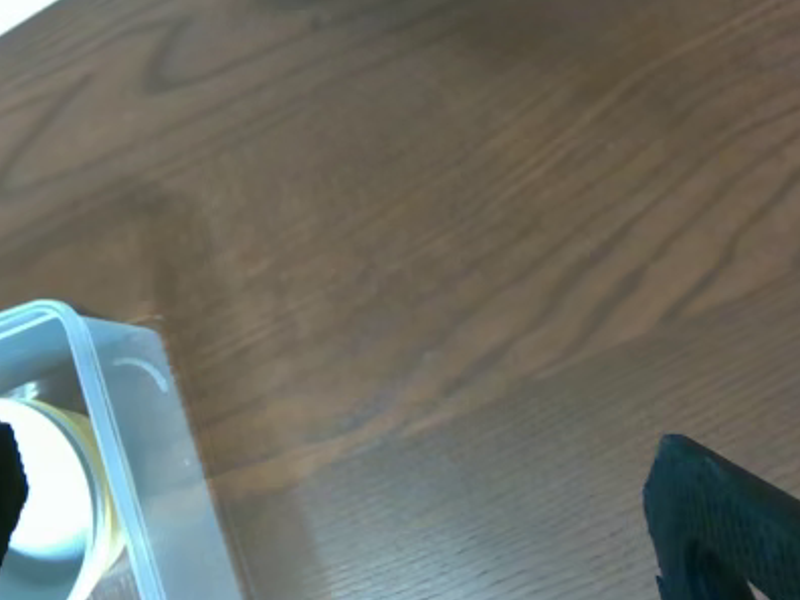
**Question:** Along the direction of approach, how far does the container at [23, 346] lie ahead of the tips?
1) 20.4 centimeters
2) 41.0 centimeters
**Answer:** 1

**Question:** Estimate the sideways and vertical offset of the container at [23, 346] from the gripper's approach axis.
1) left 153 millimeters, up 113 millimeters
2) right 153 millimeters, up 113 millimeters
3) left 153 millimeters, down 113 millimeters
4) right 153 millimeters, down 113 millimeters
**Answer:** 3

